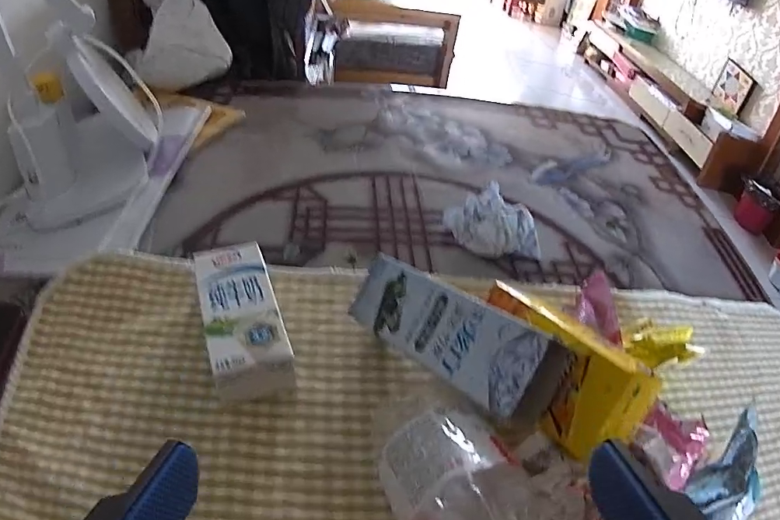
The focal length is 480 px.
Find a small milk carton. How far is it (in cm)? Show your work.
Position in the image: (248, 341)
Endpoints: (204, 330), (280, 314)
Span in pixels = √((280 - 204)² + (330 - 314)²) = 78 px
Real span ≈ 5.1 cm
Distance = focal length · real span / span in pixels = 480 · 5.1 / 78 = 31.4 cm
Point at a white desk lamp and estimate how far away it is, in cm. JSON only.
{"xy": [84, 169], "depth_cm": 40.4}
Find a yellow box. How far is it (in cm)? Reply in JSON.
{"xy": [606, 394], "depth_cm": 22.4}
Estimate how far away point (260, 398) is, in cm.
30.7
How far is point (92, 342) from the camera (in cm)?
31.2
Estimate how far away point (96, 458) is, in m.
0.257
